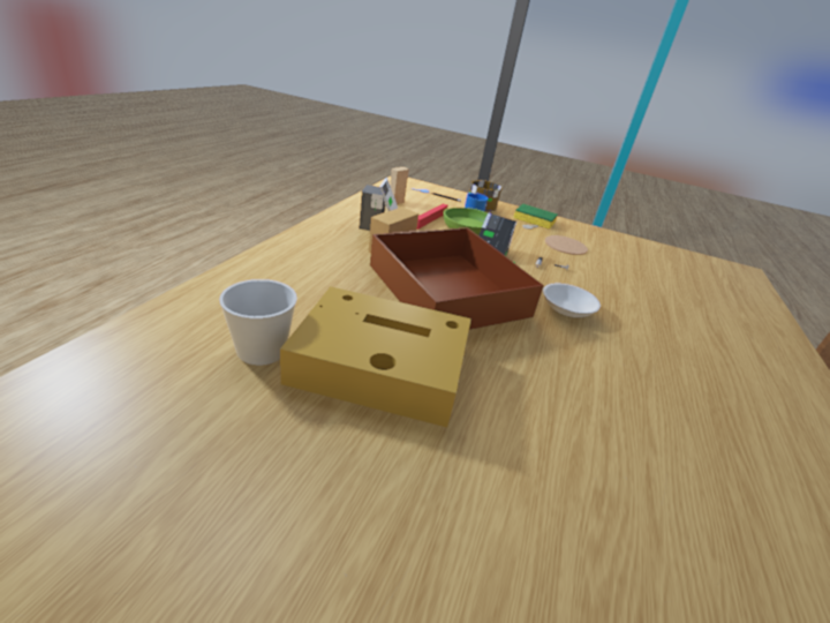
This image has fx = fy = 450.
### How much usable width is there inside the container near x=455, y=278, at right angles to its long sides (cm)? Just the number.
20.0

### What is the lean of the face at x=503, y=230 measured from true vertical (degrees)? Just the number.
50

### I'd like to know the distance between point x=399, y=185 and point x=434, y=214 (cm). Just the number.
12.8

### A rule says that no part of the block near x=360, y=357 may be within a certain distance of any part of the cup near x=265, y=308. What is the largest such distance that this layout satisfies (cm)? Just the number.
1.2

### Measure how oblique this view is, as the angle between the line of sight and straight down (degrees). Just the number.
58

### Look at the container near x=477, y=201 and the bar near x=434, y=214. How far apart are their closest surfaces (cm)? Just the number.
5.4

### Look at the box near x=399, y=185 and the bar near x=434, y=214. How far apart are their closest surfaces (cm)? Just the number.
9.8

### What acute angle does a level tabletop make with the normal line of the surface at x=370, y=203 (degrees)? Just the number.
0

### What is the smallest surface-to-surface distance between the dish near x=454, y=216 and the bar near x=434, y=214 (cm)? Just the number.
1.5

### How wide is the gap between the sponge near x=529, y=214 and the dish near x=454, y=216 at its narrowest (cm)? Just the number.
11.1

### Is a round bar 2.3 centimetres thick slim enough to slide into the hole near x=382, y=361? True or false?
true

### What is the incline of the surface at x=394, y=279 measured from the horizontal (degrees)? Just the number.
90

